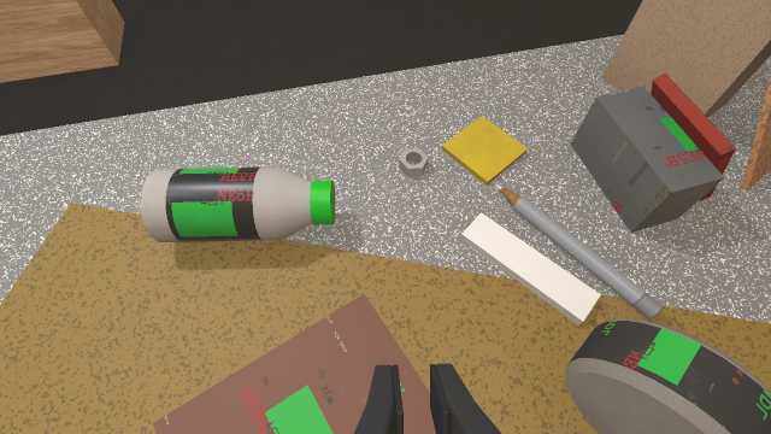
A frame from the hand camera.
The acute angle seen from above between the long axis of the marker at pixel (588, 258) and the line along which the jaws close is 50°.
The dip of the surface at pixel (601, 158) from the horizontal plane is 90°.
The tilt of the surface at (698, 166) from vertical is 90°.
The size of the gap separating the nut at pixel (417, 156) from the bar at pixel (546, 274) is 55 millimeters.
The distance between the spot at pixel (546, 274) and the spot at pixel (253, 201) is 191 millimeters.
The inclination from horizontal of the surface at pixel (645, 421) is 90°.
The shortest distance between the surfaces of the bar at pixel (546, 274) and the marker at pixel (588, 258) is 10 millimeters.
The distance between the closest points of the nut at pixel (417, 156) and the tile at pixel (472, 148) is 19 millimeters.
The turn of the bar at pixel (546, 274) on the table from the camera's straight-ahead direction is 48°.
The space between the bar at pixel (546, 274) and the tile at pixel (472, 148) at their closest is 30 millimeters.
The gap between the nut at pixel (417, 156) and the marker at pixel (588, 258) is 54 millimeters.
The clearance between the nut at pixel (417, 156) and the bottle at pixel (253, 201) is 58 millimeters.
